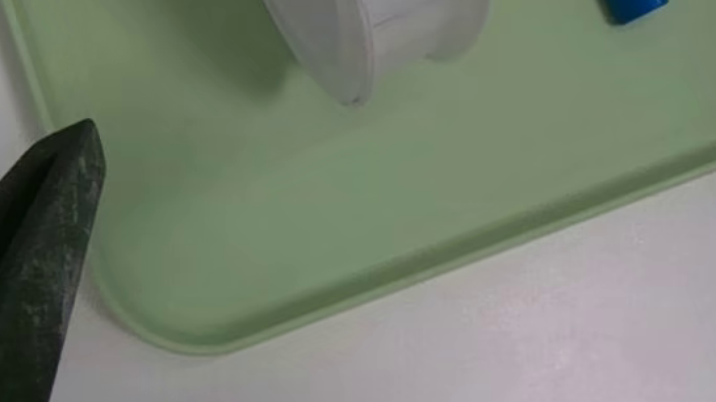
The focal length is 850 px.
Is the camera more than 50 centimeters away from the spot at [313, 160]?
no

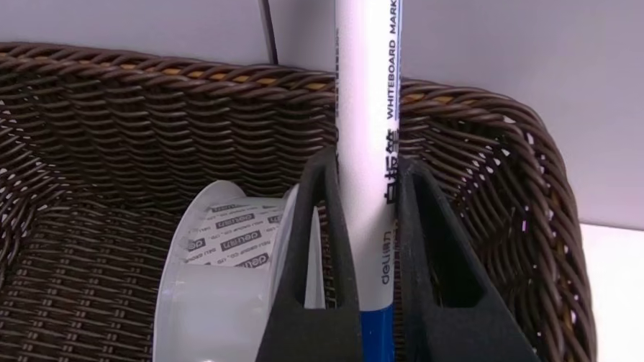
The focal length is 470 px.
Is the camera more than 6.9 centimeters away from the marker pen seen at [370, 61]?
yes

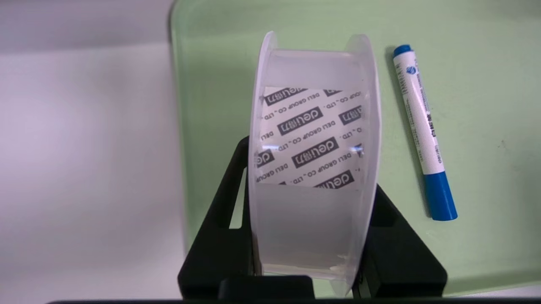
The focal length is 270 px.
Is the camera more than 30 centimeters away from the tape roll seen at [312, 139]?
no

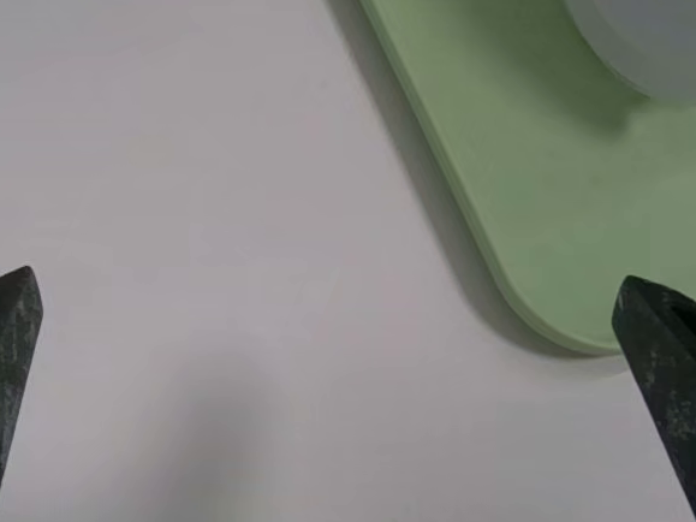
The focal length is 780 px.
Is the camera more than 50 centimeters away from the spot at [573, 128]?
no

